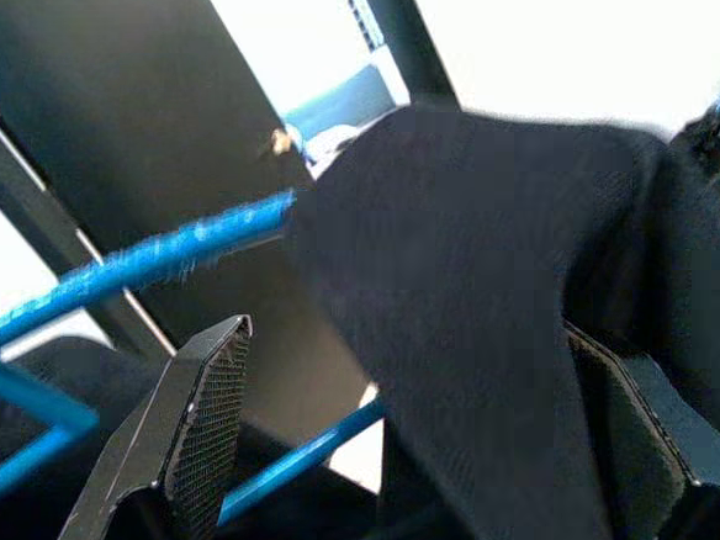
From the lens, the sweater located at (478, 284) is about 8.8 cm away.
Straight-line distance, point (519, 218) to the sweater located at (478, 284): 1.5 cm.
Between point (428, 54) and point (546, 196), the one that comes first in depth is point (546, 196).
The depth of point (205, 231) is 10.7 cm.
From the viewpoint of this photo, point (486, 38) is 88.0 cm away.
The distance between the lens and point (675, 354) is 9.2 cm.
